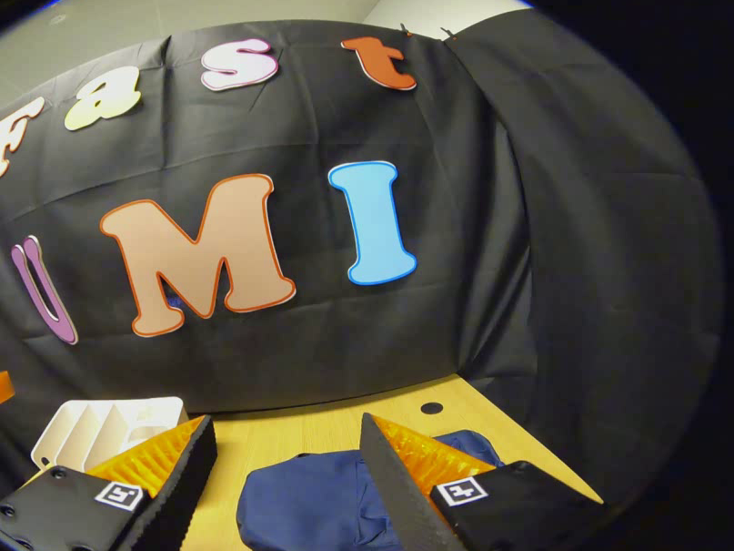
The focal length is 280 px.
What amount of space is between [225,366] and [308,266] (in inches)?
10.69

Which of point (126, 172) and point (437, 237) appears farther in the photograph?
point (437, 237)

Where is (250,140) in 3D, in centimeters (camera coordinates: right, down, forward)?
(-17.6, -27.6, 39.0)

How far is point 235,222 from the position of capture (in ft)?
1.34

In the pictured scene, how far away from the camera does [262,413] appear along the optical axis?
1.688ft

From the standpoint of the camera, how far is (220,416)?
0.49m

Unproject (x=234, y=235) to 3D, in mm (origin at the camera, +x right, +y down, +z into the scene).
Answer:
(-213, -81, 413)

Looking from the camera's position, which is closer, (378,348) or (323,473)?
(323,473)

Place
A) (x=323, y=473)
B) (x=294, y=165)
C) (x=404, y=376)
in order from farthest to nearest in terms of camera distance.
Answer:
(x=404, y=376)
(x=294, y=165)
(x=323, y=473)

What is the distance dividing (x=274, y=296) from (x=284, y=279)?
3.9 centimetres

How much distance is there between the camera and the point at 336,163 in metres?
0.46

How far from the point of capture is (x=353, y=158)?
464mm

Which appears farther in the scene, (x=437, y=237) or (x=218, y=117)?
(x=437, y=237)

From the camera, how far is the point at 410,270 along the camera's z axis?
54.6 cm

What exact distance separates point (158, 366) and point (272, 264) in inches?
13.09

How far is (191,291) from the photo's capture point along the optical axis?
1.321 feet

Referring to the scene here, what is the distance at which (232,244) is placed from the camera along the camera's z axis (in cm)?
41.5

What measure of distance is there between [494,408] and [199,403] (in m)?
0.65

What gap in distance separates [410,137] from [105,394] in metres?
0.96

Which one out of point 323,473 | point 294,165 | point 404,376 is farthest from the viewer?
point 404,376

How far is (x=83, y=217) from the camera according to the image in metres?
0.28

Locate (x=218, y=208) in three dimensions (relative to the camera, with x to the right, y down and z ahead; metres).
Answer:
(-0.232, -0.134, 0.393)

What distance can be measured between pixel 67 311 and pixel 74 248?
0.16 meters
